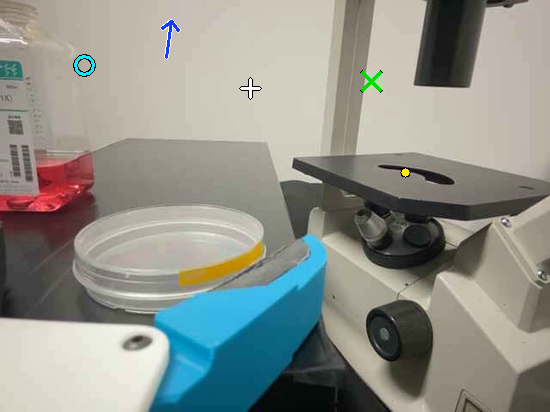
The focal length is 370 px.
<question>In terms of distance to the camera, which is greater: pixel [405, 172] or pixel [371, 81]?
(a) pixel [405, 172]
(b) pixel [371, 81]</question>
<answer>b</answer>
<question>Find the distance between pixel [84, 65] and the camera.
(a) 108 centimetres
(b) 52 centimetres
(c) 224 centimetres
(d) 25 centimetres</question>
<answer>a</answer>
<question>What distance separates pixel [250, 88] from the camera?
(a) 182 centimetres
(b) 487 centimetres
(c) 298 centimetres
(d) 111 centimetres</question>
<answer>d</answer>
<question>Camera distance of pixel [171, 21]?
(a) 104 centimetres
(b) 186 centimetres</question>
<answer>a</answer>
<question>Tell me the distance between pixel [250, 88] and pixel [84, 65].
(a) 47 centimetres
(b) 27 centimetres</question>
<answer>a</answer>
